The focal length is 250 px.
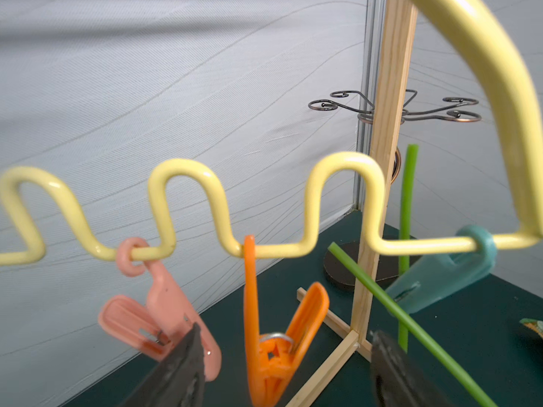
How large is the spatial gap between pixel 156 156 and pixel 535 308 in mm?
688

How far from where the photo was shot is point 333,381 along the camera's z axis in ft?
1.210

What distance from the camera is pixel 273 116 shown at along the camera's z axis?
476mm

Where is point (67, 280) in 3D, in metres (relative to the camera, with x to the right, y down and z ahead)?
(-0.281, 0.100, 0.367)

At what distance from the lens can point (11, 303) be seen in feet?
1.109

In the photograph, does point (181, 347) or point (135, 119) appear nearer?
point (181, 347)

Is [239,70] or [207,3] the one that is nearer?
[207,3]

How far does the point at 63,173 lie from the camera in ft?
1.063

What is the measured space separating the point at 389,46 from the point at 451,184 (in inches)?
17.72

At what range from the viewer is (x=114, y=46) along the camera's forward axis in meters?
0.307

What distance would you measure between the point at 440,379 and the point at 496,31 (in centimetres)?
45.1

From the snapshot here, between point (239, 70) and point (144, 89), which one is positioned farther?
point (239, 70)

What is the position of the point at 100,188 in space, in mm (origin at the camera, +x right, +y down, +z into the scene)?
(-228, -18, 352)

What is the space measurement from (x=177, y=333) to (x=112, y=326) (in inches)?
1.05

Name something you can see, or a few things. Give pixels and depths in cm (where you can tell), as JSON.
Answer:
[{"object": "orange clip", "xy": [274, 354]}, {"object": "pink clip", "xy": [163, 315], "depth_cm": 9.6}]

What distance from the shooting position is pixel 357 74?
574 mm

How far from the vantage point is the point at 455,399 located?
1.081 ft

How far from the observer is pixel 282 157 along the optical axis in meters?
0.523
